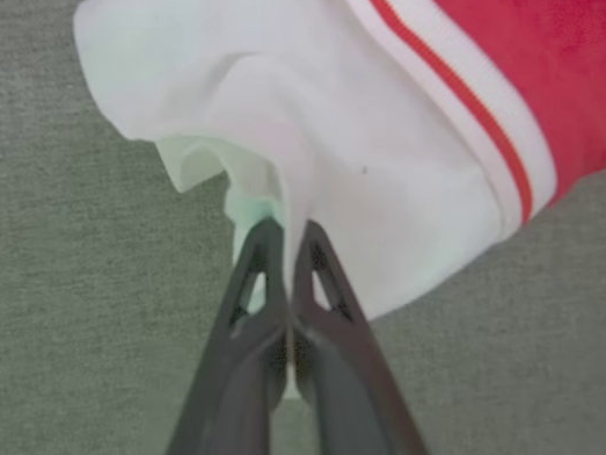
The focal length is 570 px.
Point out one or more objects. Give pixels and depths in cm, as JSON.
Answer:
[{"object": "white sleeve", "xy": [234, 49], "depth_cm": 13.4}]

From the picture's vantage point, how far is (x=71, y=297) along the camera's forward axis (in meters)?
0.151

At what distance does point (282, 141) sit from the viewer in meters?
0.126

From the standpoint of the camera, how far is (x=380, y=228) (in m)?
0.136

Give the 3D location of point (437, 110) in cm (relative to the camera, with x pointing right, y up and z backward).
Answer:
(3.3, 2.9, -14.0)

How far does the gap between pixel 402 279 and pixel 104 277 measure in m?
0.077

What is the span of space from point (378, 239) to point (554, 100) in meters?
0.059

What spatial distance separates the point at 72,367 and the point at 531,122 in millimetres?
135

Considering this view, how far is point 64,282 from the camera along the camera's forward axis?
0.150 m

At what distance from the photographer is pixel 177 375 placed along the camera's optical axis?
0.156 metres

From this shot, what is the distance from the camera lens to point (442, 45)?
0.456 feet

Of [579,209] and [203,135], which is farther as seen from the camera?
[579,209]

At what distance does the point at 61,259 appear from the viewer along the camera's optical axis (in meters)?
0.149

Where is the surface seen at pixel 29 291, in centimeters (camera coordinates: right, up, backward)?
(-7.2, -1.7, -15.0)

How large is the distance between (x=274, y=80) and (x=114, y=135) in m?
0.046

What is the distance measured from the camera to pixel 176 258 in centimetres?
15.2

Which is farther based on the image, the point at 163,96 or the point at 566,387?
the point at 566,387

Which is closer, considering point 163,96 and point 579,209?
point 163,96
